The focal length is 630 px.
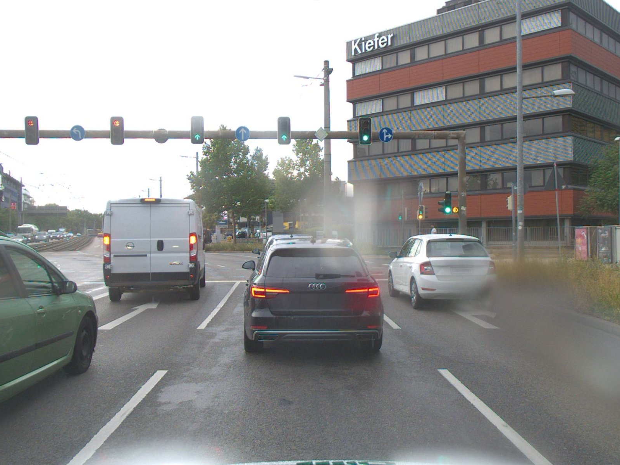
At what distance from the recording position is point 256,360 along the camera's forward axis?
7184 millimetres

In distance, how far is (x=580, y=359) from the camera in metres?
7.60

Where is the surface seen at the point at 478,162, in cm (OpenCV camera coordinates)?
(1463, -578, 5413)

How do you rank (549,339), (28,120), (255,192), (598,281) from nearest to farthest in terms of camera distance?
(549,339) → (598,281) → (28,120) → (255,192)

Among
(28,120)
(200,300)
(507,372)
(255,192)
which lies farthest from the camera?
(255,192)

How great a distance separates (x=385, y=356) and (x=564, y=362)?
2.10 metres

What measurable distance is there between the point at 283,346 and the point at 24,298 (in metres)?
2.97

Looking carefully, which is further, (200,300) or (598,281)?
(200,300)

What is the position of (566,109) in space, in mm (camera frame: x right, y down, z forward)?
(20133, -9205, 48947)

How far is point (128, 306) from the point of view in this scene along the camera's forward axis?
12.9 metres

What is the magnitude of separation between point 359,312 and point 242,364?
1.46m

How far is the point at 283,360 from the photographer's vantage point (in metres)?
7.23

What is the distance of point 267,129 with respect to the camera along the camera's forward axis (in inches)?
989

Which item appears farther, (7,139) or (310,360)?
(7,139)

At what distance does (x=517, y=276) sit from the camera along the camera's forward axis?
15.7 meters

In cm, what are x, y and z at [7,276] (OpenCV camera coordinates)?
(-246, 34, 510)

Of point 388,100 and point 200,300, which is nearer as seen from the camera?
point 200,300

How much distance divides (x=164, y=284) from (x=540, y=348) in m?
8.17

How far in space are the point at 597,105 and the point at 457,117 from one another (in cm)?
1147

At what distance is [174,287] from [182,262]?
3.07 feet

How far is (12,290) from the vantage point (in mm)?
5175

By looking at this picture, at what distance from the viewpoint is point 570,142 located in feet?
160

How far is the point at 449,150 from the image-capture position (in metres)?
56.1
